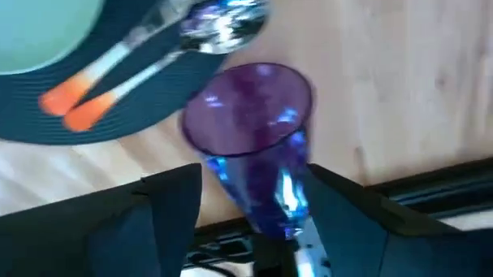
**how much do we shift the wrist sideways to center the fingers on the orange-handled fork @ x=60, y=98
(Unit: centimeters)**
About 15.8 cm to the left.

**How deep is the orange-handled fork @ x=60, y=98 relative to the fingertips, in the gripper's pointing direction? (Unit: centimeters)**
12.4 cm in the pointing direction.

